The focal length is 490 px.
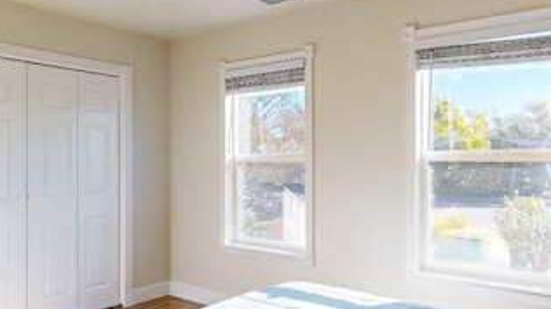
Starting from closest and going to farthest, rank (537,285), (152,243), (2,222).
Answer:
(537,285) < (2,222) < (152,243)

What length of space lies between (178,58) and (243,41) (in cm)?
84

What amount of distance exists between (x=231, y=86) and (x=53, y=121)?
1429 mm

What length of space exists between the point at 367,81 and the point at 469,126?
790mm

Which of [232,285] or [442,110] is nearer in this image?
[442,110]

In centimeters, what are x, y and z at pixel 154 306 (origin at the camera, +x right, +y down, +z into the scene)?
(-105, 134, 443)

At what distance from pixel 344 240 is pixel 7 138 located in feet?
8.51

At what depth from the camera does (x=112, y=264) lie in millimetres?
4450

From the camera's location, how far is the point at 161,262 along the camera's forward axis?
4.75m

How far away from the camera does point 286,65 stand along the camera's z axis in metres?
3.89

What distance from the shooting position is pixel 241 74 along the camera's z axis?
4226 mm

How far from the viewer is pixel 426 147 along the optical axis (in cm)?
315

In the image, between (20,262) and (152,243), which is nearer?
(20,262)

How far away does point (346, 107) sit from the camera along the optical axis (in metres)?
3.52

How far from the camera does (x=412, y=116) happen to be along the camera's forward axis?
3.14m

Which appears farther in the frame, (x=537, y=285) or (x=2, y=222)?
(x=2, y=222)

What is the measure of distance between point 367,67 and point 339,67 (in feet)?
0.78

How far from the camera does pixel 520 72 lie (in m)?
2.77

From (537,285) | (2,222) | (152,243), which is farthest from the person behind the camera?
(152,243)

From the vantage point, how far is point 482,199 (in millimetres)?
2916

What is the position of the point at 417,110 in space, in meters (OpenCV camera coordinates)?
(0.94, -0.28, 3.14)

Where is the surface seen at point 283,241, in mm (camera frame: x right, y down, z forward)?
(81, 723, 4053)

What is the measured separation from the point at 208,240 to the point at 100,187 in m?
1.03
